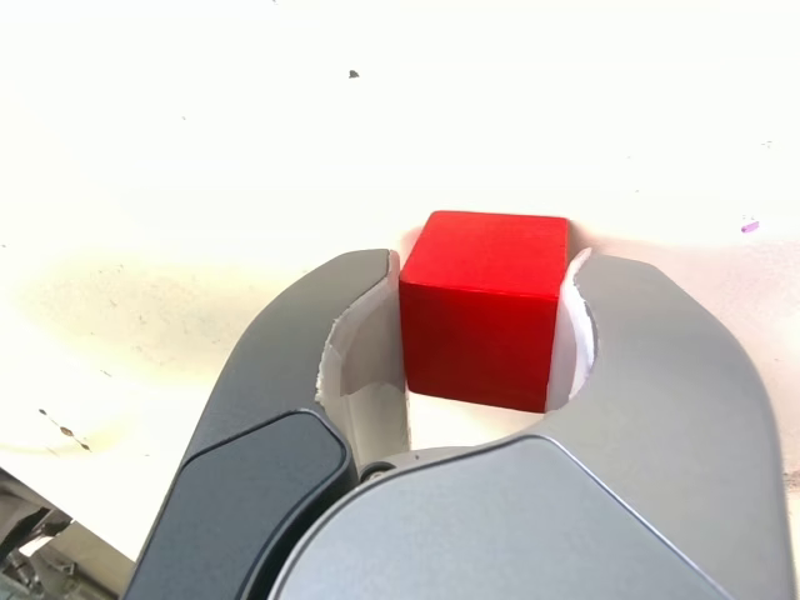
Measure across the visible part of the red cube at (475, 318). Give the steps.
Actual span: about 5.4 cm
Endpoints: (463, 401), (492, 214)
Apparent span = sqrt((492 - 463)^2 + (401 - 214)^2) = 189 px
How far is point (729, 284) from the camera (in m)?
0.138
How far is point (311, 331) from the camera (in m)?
0.089
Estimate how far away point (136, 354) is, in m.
0.253
